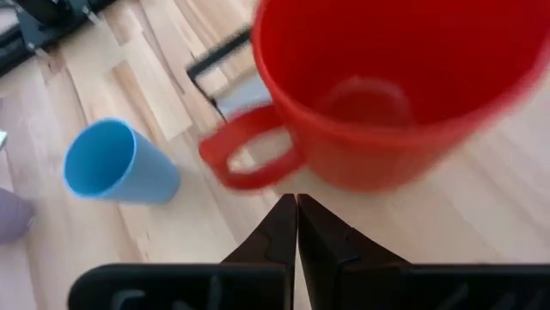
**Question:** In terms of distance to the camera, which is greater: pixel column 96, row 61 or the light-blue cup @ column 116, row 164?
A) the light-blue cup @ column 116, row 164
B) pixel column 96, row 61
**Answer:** B) pixel column 96, row 61

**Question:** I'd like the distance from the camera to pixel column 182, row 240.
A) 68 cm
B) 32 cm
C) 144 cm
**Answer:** B) 32 cm

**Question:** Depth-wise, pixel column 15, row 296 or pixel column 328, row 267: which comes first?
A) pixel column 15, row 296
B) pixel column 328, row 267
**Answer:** B) pixel column 328, row 267

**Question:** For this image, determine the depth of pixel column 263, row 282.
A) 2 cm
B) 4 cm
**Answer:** B) 4 cm

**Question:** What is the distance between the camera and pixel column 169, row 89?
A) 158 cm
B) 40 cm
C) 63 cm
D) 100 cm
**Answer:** B) 40 cm

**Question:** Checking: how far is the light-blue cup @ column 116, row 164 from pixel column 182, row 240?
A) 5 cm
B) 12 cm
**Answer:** B) 12 cm

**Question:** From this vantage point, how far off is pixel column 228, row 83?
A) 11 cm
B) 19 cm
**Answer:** B) 19 cm

